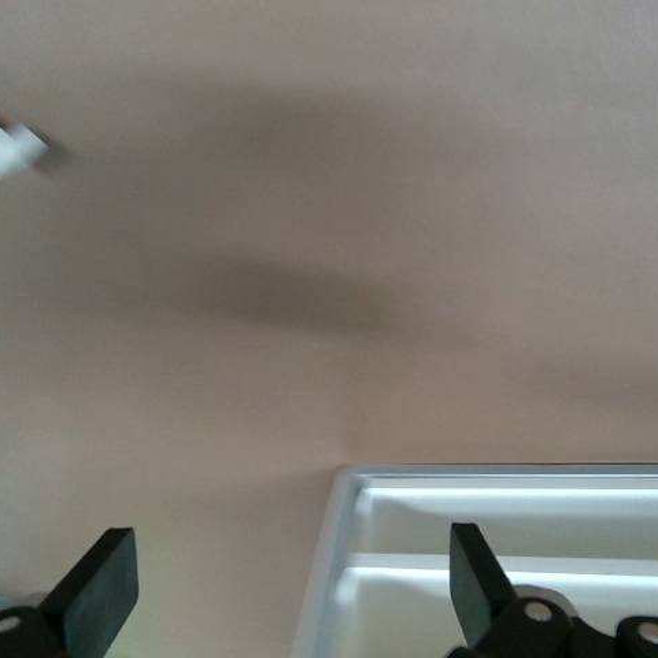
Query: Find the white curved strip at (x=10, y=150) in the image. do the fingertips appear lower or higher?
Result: lower
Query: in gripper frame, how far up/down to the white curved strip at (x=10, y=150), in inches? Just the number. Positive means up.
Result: 6.2
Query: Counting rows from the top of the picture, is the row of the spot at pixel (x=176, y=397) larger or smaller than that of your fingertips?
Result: smaller
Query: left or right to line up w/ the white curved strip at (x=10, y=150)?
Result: left
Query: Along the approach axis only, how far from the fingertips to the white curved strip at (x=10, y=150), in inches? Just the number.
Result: 6.1
